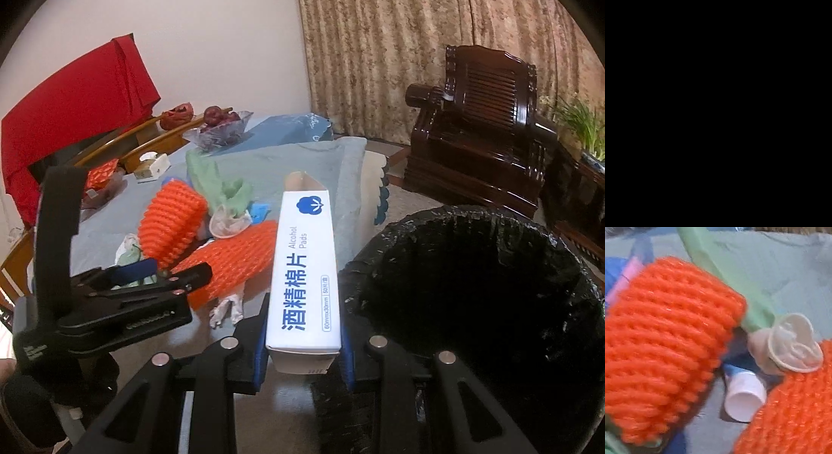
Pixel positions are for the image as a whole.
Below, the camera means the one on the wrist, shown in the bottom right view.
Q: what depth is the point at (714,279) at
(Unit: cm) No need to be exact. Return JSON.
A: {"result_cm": 15}
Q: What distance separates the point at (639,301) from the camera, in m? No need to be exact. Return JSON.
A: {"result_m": 0.14}
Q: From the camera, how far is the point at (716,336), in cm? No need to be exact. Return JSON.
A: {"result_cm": 14}
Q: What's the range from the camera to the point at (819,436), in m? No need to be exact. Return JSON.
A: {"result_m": 0.11}
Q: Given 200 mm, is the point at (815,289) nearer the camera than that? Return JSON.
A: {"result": false}
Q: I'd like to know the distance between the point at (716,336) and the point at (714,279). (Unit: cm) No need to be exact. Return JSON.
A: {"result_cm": 4}
